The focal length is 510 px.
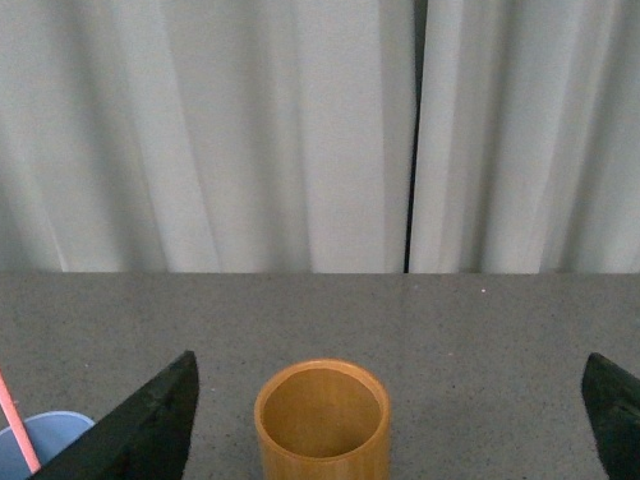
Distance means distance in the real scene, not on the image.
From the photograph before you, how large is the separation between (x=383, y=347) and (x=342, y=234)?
0.552ft

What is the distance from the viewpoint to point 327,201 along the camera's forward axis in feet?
2.06

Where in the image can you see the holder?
[322,456]

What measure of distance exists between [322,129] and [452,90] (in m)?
0.15

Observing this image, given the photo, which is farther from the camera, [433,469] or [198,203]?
[198,203]

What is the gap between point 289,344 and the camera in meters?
0.55

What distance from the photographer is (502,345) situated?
0.54m

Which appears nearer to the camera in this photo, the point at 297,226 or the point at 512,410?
the point at 512,410

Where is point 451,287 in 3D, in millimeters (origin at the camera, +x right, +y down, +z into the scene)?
(167, 61, 636)

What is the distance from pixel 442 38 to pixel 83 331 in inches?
19.98

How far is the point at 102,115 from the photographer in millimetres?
622

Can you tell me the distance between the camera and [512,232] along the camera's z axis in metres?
0.64

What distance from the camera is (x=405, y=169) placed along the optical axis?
61.0cm

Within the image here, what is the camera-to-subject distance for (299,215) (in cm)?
67.1

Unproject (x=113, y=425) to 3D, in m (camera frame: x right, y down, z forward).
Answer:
(-0.031, 0.028, 0.077)

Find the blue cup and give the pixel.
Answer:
(10,476)

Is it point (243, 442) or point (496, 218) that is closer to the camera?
point (243, 442)

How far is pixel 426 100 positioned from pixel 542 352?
0.979 ft

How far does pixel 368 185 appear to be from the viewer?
60.4 cm
